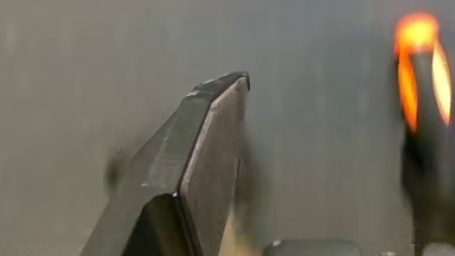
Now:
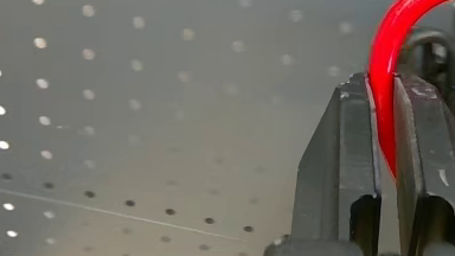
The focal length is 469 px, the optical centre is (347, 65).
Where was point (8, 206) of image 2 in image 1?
out of view
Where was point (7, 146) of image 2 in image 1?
out of view
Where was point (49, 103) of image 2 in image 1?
out of view
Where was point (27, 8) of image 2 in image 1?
out of view
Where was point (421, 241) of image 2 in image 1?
on the gripper
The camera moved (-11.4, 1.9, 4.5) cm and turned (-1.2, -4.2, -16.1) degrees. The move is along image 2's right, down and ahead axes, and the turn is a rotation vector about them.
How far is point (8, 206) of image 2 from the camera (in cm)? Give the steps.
Match in image 1: out of view, so can't triangulate
Estimated depth ≈ 27.2 cm
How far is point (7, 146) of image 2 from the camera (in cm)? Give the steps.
Match in image 1: out of view, so can't triangulate
Estimated depth ≈ 25.3 cm
